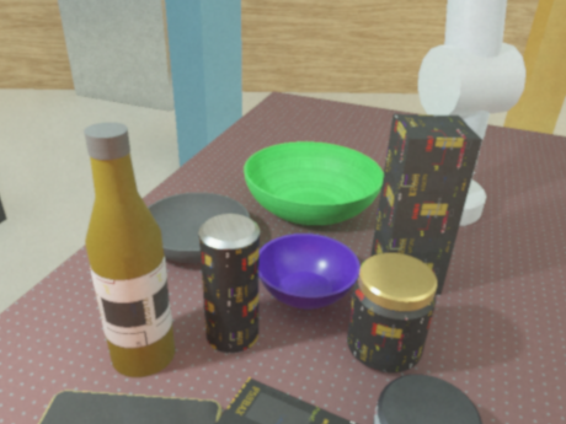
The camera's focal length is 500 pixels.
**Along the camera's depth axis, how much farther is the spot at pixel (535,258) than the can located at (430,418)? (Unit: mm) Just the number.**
253

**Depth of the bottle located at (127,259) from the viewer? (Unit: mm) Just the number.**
395

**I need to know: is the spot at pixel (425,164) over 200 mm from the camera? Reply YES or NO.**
YES

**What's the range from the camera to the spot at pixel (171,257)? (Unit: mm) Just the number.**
579

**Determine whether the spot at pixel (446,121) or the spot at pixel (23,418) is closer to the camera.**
spot at pixel (23,418)

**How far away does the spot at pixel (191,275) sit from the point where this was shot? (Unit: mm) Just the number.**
594

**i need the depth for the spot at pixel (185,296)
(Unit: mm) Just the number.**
562

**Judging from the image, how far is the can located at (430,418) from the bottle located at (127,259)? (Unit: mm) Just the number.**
271

